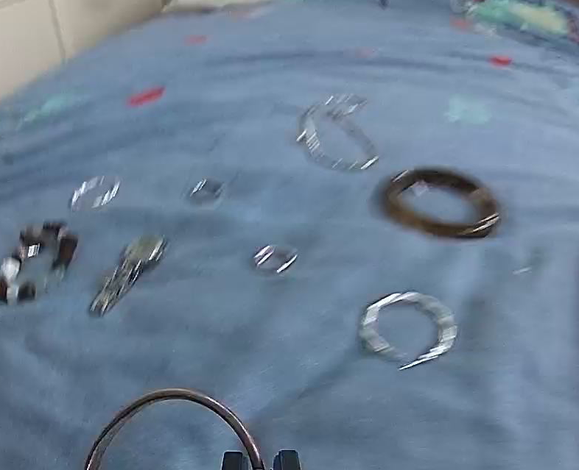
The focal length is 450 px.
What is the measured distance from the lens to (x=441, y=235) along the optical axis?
25.5cm

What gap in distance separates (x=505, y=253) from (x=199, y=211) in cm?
18.8

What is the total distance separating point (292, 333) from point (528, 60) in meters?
0.792

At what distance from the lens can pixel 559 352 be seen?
0.182 m

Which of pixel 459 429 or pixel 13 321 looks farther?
pixel 13 321

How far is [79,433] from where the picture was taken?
0.552 feet

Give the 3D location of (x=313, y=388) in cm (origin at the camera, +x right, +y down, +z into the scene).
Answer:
(1.0, 6.2, 17.7)

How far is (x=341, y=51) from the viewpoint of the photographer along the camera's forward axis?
650 mm

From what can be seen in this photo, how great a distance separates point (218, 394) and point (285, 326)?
0.150 feet

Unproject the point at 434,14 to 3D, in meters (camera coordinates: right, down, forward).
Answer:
(0.381, -0.608, 1.069)

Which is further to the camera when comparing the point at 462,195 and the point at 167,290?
the point at 462,195

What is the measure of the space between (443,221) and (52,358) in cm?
23.6

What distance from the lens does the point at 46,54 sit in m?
1.291

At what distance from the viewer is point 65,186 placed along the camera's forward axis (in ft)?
1.126

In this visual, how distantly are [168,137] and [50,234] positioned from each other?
0.479ft

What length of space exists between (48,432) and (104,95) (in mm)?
485

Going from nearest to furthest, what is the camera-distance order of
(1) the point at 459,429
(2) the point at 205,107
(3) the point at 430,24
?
(1) the point at 459,429, (2) the point at 205,107, (3) the point at 430,24

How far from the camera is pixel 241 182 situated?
0.315 m

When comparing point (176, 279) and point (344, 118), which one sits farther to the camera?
point (344, 118)

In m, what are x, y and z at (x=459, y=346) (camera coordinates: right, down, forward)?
(0.076, 0.046, 0.188)

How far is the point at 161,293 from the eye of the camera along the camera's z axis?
0.235 meters

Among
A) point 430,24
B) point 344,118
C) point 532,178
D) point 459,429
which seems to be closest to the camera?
point 459,429

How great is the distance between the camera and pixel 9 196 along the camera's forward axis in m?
0.347
